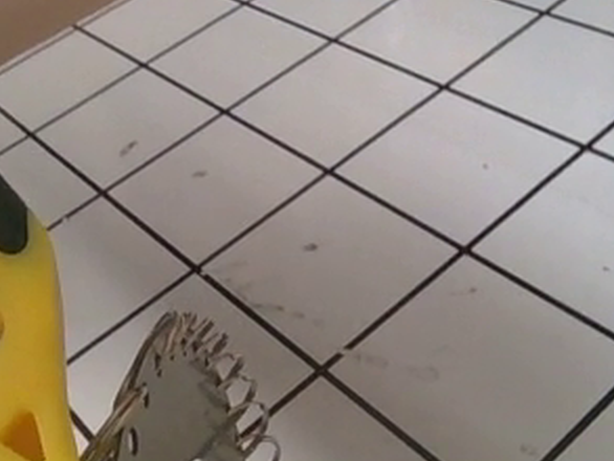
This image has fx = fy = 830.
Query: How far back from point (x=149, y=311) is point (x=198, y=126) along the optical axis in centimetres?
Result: 11.0
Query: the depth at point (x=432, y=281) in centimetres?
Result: 41.8
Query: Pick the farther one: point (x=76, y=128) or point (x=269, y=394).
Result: point (x=76, y=128)
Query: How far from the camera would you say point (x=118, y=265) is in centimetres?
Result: 45.9
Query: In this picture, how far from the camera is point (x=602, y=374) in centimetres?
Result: 36.8
